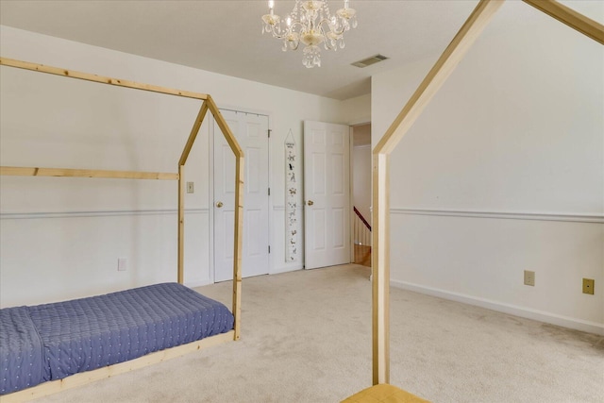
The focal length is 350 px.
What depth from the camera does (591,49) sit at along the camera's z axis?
259 centimetres

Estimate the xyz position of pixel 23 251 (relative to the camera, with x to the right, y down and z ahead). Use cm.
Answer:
(-233, 42, 294)

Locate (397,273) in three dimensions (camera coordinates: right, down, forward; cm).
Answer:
(107, 80, 392)

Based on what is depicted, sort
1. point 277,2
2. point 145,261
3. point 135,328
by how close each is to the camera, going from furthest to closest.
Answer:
point 145,261 → point 277,2 → point 135,328

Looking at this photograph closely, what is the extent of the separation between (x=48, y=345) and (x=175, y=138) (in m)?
2.46

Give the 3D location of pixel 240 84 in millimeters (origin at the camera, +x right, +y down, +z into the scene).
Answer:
(-747, -1415, 4254)

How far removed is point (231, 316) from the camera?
2.44 m

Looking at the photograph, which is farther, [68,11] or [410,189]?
[410,189]

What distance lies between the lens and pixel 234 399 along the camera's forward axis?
175cm

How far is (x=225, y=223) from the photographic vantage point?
4133 millimetres

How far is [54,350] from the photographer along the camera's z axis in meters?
1.77

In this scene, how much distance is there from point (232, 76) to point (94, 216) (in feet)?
7.08

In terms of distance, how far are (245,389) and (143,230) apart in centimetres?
226

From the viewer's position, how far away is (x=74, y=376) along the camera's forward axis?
6.10 feet

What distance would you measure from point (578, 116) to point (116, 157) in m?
3.95

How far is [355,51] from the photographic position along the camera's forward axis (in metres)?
3.39

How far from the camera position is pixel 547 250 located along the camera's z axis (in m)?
2.78

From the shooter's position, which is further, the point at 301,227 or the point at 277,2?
the point at 301,227

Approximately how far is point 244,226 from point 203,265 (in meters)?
0.68

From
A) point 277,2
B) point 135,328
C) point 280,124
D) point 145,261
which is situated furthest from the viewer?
point 280,124

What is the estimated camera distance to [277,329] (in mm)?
2633

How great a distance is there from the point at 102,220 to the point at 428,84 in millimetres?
3205

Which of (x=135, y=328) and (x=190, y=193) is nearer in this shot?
(x=135, y=328)
